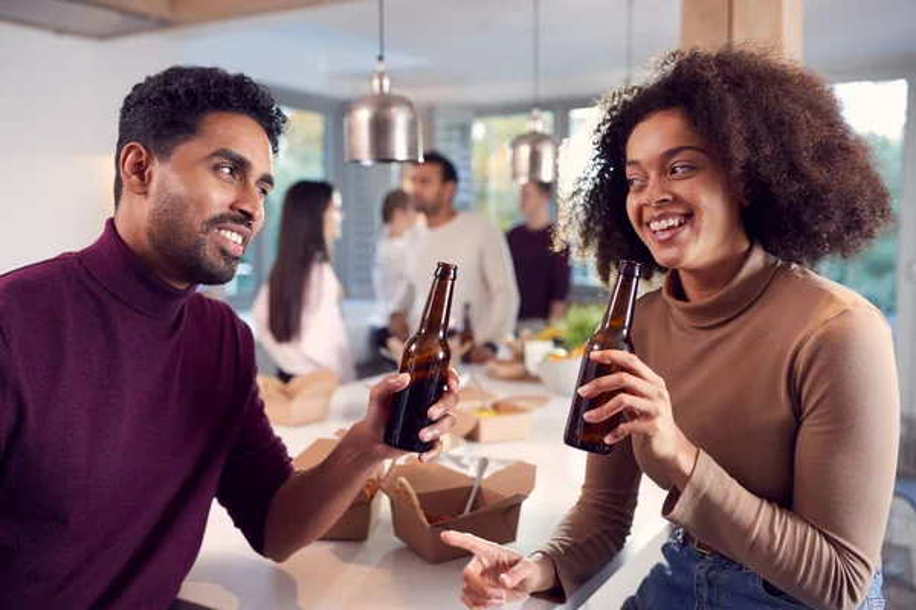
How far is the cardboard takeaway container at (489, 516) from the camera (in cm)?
144.5
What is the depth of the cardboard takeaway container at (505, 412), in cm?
215.8
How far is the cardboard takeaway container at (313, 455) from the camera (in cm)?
146.5
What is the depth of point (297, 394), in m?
2.293
